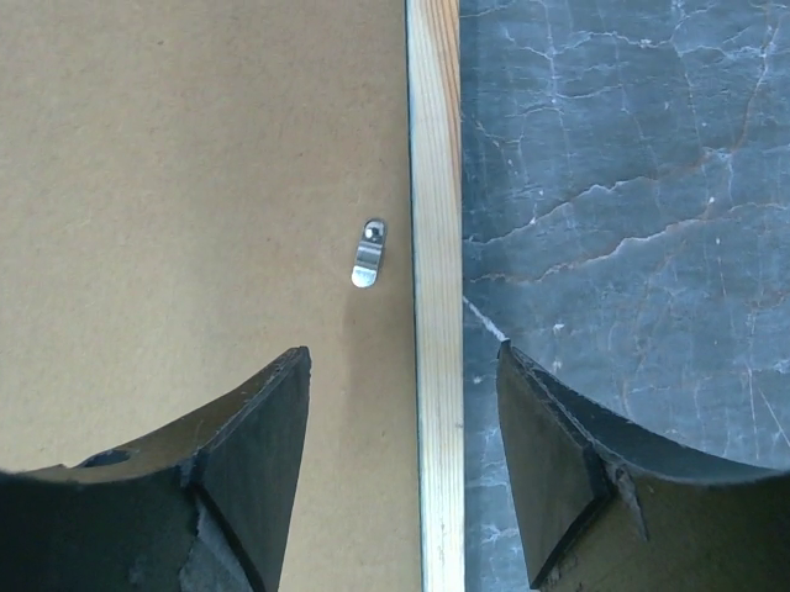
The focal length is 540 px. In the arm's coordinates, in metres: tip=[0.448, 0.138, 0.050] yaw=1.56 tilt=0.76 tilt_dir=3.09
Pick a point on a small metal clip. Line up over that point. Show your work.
Small metal clip: at (373, 237)
Going straight down, the gripper lands at: (399, 330)
Error right in the image ≈ -0.008 m
Error up in the image ≈ 0.032 m
Image right, in the arm's axes = (cos(yaw), sin(yaw)) = (cos(1.56), sin(1.56)) = (0.011, 1.000)
Image up, in the arm's axes = (-sin(yaw), cos(yaw)) = (-1.000, 0.011)
Move = error right · image right + error up · image up = -0.008 · (0.011, 1.000) + 0.032 · (-1.000, 0.011) = (-0.032, -0.008) m
Goal = tip + move = (0.448, 0.138) + (-0.032, -0.008) = (0.416, 0.130) m
Length of the move = √((-0.032)² + (-0.008)²) = 0.033 m
Lined up before moving (within 0.02 m)? 0.033 ≥ 0.02, so no
